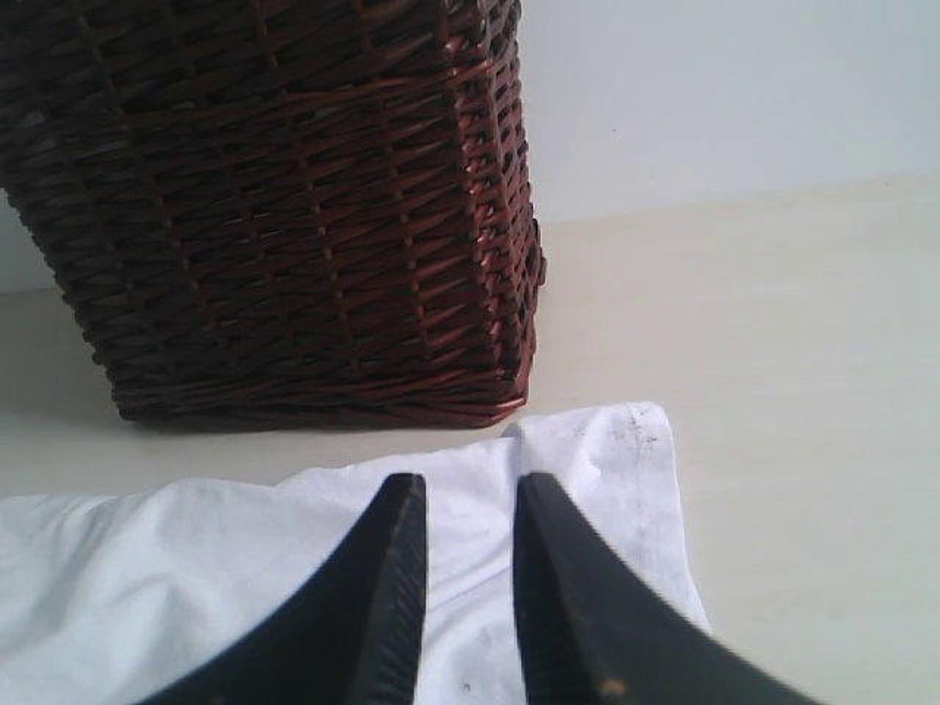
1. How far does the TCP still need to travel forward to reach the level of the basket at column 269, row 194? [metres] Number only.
0.270
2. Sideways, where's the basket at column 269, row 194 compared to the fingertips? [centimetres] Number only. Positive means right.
-9.9
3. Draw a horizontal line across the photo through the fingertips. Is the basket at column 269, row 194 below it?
no
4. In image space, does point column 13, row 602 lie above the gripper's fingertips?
no
